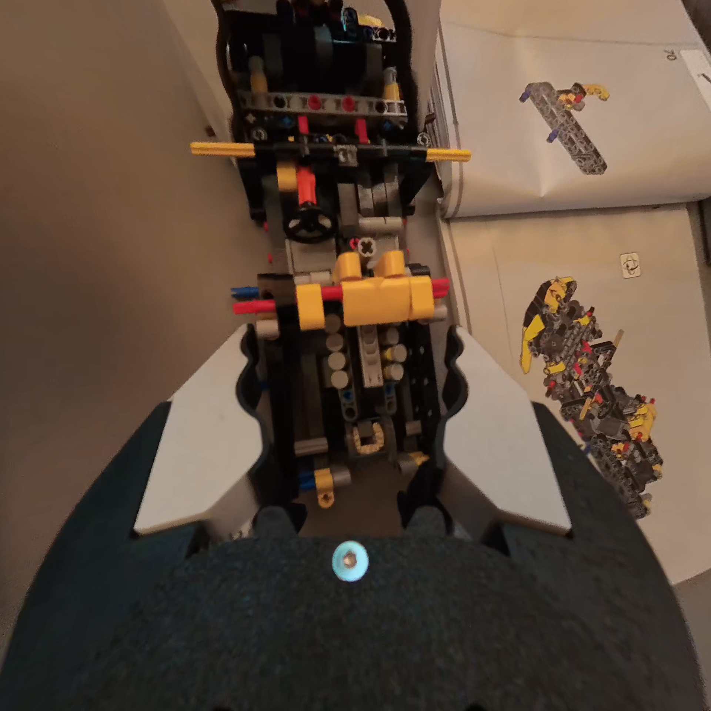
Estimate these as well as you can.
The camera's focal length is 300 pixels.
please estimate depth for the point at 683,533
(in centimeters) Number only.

20.4

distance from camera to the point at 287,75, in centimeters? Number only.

14.0

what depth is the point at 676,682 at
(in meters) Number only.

0.041

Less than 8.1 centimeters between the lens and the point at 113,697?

Yes

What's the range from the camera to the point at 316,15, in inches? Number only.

5.5

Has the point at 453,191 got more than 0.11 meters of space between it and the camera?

Yes

